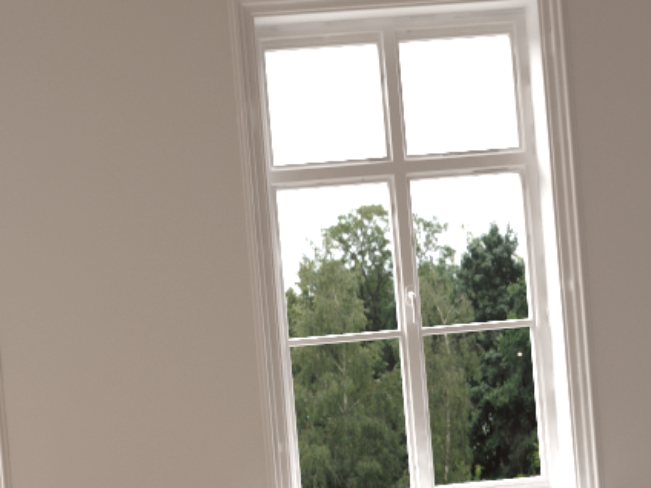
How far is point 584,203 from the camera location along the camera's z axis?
17.0 ft

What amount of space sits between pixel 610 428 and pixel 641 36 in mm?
1452

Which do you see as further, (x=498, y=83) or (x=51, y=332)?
(x=498, y=83)

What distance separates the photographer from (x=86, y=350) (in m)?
4.81

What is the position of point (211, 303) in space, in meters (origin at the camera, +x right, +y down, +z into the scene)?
(-0.41, 0.21, 4.90)

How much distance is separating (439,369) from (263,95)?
123 centimetres

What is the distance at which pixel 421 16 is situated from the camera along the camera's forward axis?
5331 millimetres

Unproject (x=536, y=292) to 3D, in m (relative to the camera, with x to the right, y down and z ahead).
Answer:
(0.80, 0.19, 5.32)

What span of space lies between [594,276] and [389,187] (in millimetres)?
824

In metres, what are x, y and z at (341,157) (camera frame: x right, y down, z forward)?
(0.06, -0.32, 5.25)

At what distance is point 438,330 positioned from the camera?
17.2ft

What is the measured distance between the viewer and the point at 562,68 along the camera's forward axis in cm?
522

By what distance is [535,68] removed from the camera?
532 cm

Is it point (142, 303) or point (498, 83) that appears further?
point (498, 83)

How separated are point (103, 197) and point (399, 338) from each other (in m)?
1.25

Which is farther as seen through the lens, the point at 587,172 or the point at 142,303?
the point at 587,172

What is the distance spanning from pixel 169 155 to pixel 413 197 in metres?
0.98

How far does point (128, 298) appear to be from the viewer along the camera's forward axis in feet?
15.9

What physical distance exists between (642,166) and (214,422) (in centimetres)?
185

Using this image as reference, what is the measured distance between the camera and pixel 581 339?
5162 millimetres

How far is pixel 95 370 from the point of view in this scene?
4.81 meters
